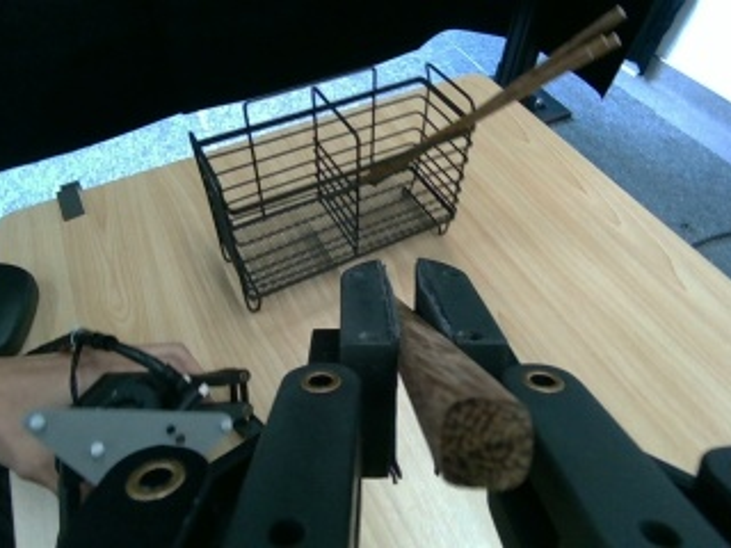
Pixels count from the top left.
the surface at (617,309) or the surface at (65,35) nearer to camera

surface at (617,309)

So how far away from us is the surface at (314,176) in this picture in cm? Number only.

52.7

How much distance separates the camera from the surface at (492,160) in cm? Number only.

55.2

